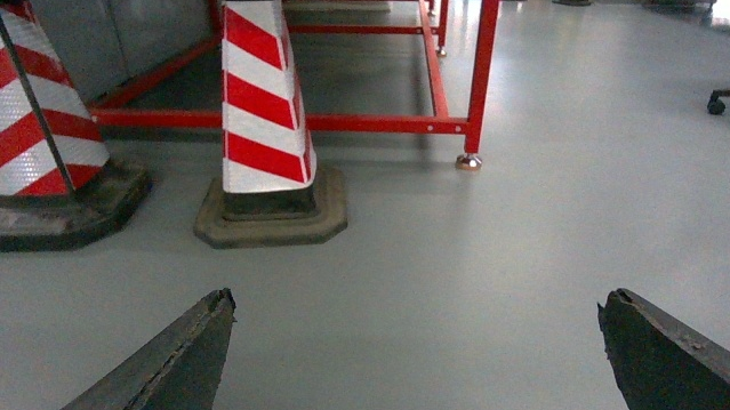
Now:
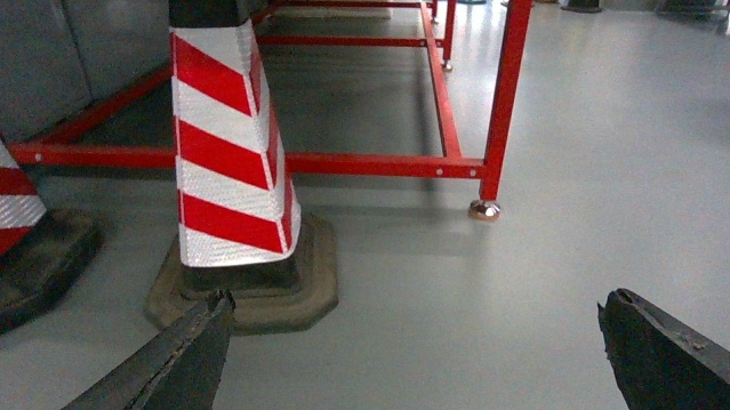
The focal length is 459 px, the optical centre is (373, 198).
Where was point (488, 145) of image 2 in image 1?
[470, 106]
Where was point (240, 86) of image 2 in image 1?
[274, 46]
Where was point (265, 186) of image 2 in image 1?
[291, 127]
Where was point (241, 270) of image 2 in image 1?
[271, 196]
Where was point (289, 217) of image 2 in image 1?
[309, 156]
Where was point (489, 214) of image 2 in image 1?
[472, 164]
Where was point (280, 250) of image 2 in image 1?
[302, 180]
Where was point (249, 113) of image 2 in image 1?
[280, 68]
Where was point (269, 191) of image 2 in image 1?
[294, 130]
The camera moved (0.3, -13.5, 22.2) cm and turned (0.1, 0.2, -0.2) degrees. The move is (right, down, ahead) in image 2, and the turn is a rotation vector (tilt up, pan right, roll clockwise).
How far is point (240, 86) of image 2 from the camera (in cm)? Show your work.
Match in image 1: (274, 46)
Lens distortion: small
Corrected for the turn = (274, 46) rotated by (-0.1, -0.2, 0.2) degrees = (273, 46)
Shift in y = 46 - 86 = -40 px
Pixels from centre = 46 - 198 = -152 px
Depth = (focal length * move down - pixels from centre * move ahead) / shift = (459 * (-13.5) - (-152) * 22.2) / (-40) = (-6196.5 - (-3374.4)) / (-40) = -2822.1 / (-40) = 70.6 cm
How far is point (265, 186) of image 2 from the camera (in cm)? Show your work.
Match in image 1: (291, 127)
Lens distortion: small
Corrected for the turn = (291, 127) rotated by (-0.1, -0.2, 0.2) degrees = (290, 127)
Shift in y = 127 - 186 = -59 px
Pixels from centre = 127 - 198 = -71 px
Depth = (focal length * move down - pixels from centre * move ahead) / shift = (459 * (-13.5) - (-71) * 22.2) / (-59) = (-6196.5 - (-1576.2)) / (-59) = -4620.3 / (-59) = 78.3 cm
